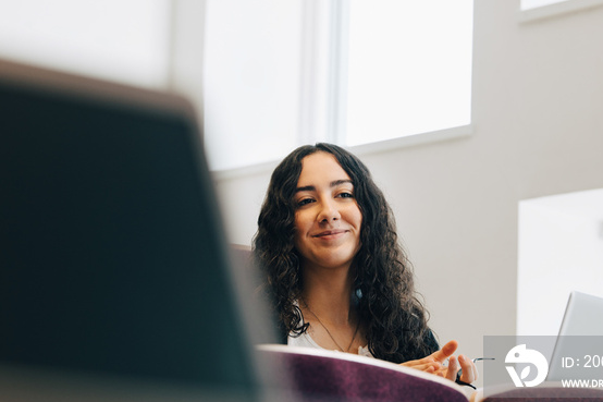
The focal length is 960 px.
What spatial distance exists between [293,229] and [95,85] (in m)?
2.36

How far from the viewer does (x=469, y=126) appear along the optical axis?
3936 millimetres

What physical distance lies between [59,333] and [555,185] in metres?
3.43

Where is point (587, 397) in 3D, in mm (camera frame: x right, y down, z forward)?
(411, 282, 1367)

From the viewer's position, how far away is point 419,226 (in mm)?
4080

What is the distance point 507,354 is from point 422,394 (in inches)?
102

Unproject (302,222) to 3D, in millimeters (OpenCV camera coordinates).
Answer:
(2, 62, 2701)

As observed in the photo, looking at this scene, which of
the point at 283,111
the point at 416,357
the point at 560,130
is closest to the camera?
the point at 416,357

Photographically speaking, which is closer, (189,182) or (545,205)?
(189,182)

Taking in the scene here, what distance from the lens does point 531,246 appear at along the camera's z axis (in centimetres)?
377

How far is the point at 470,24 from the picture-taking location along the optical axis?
14.5ft

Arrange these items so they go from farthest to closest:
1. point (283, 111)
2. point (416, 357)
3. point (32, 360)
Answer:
1. point (283, 111)
2. point (416, 357)
3. point (32, 360)

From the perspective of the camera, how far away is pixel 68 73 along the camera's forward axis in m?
0.35

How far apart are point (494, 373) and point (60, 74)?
3.63 metres

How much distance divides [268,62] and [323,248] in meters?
2.51

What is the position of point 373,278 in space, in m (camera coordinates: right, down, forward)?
(0.21, 0.22, 2.77)

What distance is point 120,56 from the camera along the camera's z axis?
5.20 m

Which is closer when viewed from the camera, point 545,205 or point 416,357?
point 416,357

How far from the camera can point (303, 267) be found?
2751mm

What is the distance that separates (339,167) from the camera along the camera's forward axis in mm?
2802

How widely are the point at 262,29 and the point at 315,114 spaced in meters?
0.55

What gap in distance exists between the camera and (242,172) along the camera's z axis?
4.86m

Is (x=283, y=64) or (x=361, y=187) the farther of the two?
(x=283, y=64)
